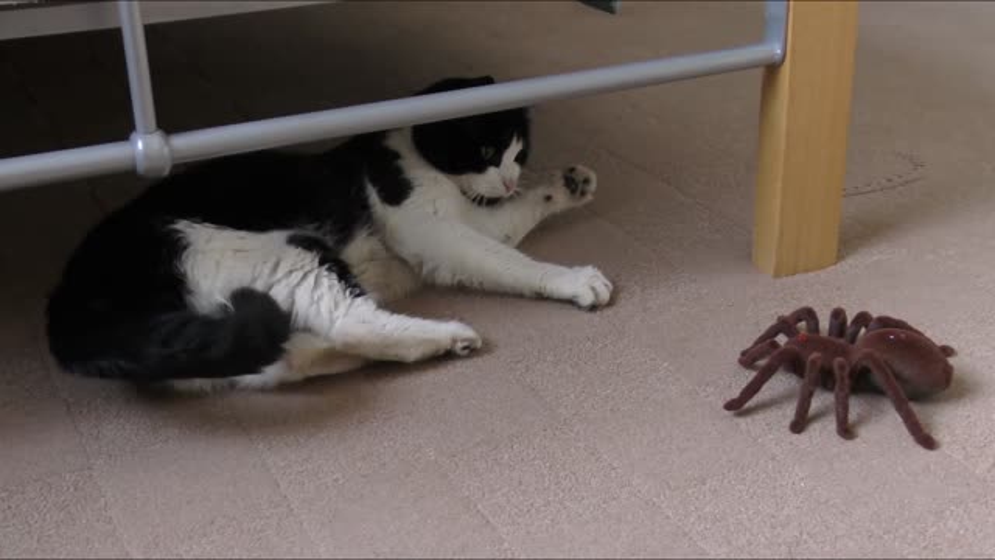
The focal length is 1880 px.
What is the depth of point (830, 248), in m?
1.810
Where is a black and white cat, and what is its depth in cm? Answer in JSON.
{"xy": [313, 259], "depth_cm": 165.9}
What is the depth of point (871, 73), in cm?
241.2
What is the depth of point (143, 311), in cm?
155.2
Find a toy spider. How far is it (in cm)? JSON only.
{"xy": [851, 364], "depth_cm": 154.8}
